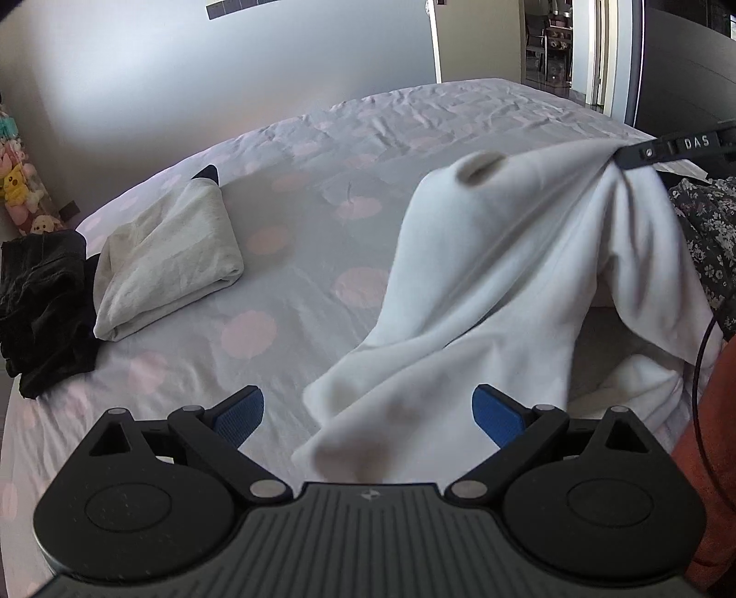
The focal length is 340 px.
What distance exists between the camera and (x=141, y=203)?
0.761m

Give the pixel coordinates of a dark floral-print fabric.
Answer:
[709, 239]

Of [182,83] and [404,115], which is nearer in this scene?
[404,115]

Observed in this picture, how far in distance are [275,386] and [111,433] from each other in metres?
0.272

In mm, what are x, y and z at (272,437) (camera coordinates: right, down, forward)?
(-93, 124, 305)

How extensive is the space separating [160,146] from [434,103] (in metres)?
1.454

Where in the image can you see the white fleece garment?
(506,285)

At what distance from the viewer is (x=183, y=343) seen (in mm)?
396

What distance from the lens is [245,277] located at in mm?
460

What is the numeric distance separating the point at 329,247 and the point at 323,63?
1.636 meters

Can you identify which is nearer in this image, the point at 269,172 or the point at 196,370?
the point at 196,370

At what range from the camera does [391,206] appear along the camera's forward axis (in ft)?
1.737

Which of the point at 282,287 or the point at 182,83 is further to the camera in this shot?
the point at 182,83

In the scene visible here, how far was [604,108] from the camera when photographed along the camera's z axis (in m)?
1.437

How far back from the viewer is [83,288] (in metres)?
0.395

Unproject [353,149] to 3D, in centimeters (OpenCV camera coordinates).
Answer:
(-3.5, -35.7, 71.2)

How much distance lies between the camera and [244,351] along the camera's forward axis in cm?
37.5

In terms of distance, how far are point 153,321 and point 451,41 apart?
2118mm

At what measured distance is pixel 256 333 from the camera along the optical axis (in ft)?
1.284
